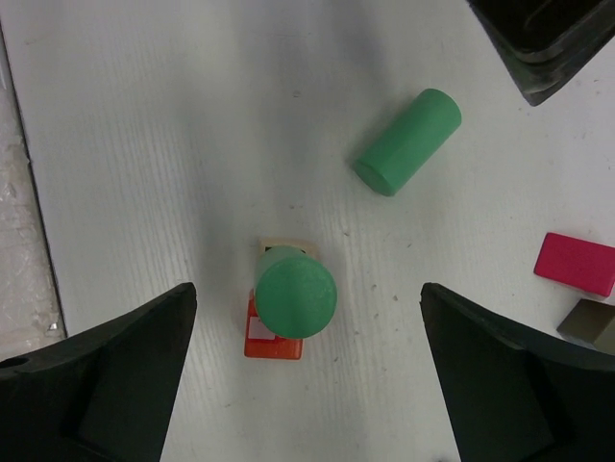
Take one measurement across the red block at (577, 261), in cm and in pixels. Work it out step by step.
True span: about 2.8 cm
Edges: (572, 285), (583, 241)
Apparent span = sqrt((583 - 572)^2 + (285 - 241)^2) = 45 px
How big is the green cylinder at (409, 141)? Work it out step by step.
True span: about 6.3 cm
Edges: (368, 185), (451, 98)
Apparent span = sqrt((451 - 368)^2 + (185 - 98)^2) = 120 px
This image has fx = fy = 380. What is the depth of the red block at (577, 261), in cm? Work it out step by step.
Distance from the camera = focal length * true span / apparent span = 380 * 2.8 / 45 = 23.6 cm
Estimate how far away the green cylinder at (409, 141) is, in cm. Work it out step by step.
Distance from the camera = focal length * true span / apparent span = 380 * 6.3 / 120 = 19.9 cm
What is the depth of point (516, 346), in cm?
8.2
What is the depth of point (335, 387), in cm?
22.7
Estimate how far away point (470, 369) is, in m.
0.10
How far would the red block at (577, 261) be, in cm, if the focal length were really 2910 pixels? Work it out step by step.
Distance from the camera = focal length * true span / apparent span = 2910 * 2.8 / 45 = 181.1 cm
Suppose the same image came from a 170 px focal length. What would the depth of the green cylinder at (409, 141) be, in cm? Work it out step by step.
Distance from the camera = focal length * true span / apparent span = 170 * 6.3 / 120 = 8.9 cm
